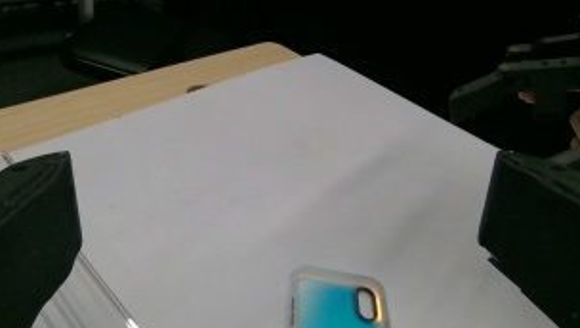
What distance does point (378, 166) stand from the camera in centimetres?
49.6

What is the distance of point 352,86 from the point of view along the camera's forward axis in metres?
0.645

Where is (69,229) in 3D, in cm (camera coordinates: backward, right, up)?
(-8.2, -4.6, -1.4)

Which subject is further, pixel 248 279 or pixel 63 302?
pixel 248 279

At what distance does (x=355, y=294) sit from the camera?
341mm

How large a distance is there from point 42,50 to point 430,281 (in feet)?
6.024

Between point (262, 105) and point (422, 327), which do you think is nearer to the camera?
point (422, 327)

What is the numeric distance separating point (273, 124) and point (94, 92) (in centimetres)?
22.7

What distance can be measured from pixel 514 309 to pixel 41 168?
40.7 cm

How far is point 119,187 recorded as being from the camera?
0.359 metres

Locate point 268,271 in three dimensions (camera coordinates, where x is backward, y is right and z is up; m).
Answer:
(-0.336, -0.019, -0.088)

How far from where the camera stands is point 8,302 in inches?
2.50

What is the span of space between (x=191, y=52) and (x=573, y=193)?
3.499 ft

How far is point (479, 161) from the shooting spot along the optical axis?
0.570 meters

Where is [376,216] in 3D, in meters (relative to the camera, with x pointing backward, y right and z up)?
(-0.426, 0.086, -0.053)

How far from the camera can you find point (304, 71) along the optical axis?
0.646 m

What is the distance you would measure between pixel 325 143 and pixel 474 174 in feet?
0.640

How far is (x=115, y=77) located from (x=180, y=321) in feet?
2.660

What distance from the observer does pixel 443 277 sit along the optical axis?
0.385 meters

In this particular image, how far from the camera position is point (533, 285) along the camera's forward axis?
0.082 meters

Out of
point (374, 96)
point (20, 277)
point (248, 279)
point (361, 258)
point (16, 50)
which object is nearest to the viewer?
point (20, 277)

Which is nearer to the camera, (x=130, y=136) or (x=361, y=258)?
(x=361, y=258)

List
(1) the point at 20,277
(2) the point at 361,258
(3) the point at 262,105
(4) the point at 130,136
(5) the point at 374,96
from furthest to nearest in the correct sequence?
(5) the point at 374,96 → (3) the point at 262,105 → (4) the point at 130,136 → (2) the point at 361,258 → (1) the point at 20,277
